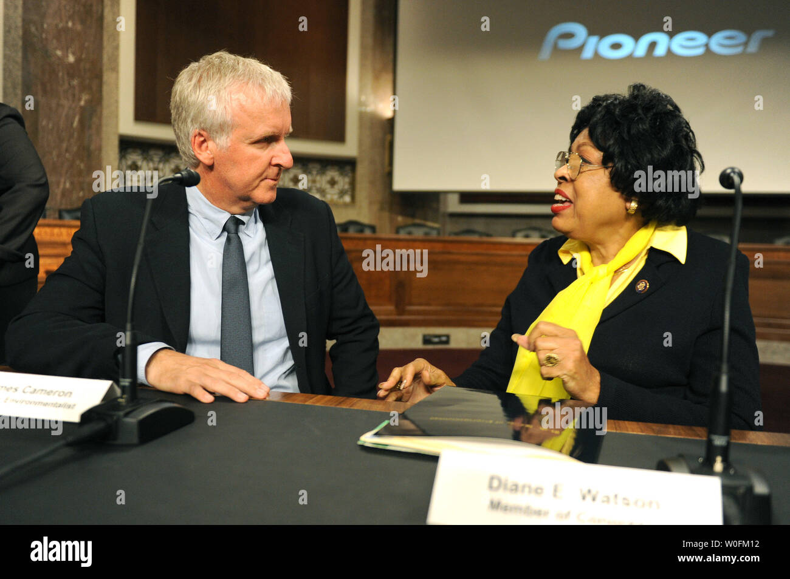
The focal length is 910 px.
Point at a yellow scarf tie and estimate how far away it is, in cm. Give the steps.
Position in the image: (575, 315)
Edge pixels: (518, 392), (651, 221)
Apparent size = √((651 - 518)² + (392 - 221)²) = 217 px
True size ≈ 35.9 cm
Depth = focal length · true size / apparent size = 910 · 35.9 / 217 = 150.5 cm
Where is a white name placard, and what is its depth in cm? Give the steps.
Position in the image: (565, 493)
Edge pixels: (434, 488), (719, 500)
Apparent size = √((719 - 434)² + (500 - 488)²) = 285 px
True size ≈ 27.4 cm
Depth = focal length · true size / apparent size = 910 · 27.4 / 285 = 87.5 cm
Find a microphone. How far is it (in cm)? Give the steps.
Position in the image: (716, 454)
Edge pixels: (725, 170), (728, 524)
Apparent size = √((728 - 725)² + (524 - 170)²) = 354 px
True size ≈ 36.7 cm
Depth = focal length · true size / apparent size = 910 · 36.7 / 354 = 94.3 cm
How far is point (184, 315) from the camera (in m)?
1.49
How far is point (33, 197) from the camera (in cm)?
200.2
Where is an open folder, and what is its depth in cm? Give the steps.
Position in the image: (493, 426)
Edge pixels: (360, 436), (604, 426)
Apparent size = √((604 - 360)² + (436 - 426)²) = 244 px
True size ≈ 29.5 cm
Depth = focal length · true size / apparent size = 910 · 29.5 / 244 = 110.0 cm
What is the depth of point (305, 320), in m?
1.60
